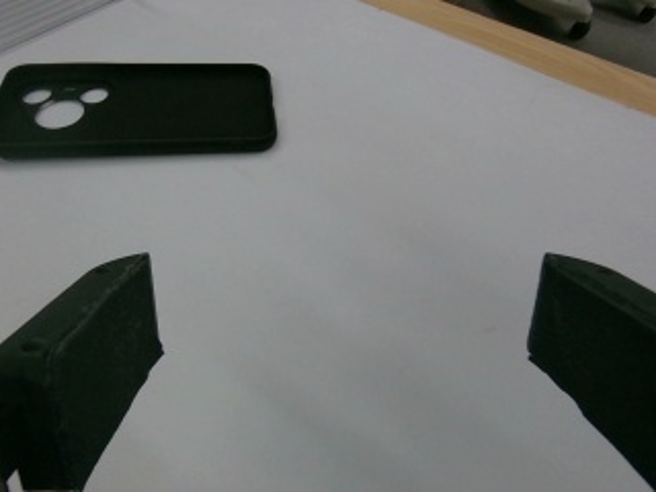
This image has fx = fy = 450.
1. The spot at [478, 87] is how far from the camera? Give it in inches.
From the lens, the spot at [478, 87] is about 12.5 inches away.
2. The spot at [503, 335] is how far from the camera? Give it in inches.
From the lens, the spot at [503, 335] is about 8.1 inches away.
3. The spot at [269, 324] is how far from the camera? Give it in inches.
From the lens, the spot at [269, 324] is about 7.8 inches away.
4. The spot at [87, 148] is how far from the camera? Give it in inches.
From the lens, the spot at [87, 148] is about 9.7 inches away.
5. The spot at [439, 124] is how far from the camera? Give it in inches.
From the lens, the spot at [439, 124] is about 11.5 inches away.
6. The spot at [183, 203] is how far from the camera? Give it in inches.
From the lens, the spot at [183, 203] is about 9.2 inches away.
